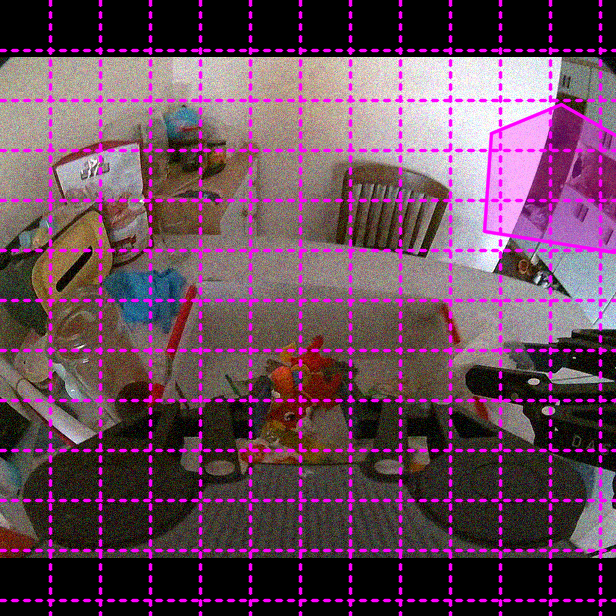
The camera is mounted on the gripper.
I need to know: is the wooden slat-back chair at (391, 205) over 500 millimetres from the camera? Yes.
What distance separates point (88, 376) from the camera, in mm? It's about 154 millimetres away.
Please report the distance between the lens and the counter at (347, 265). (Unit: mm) The depth is 504 millimetres.
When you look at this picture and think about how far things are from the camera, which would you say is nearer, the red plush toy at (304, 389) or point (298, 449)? The red plush toy at (304, 389) is nearer the lens.
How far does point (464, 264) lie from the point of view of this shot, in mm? Approximately 1318 millimetres.
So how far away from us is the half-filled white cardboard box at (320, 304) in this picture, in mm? Somewhere near 300 millimetres.
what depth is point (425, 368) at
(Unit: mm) About 326 millimetres from the camera.
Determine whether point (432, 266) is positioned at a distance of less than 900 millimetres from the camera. Yes.
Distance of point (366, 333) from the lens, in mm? It's roughly 327 millimetres from the lens.
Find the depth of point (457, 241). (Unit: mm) 1224 millimetres, roughly.
